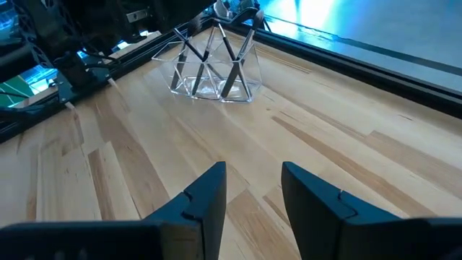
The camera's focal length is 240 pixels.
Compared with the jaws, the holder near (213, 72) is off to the left.
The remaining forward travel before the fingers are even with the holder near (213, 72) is 0.331m.
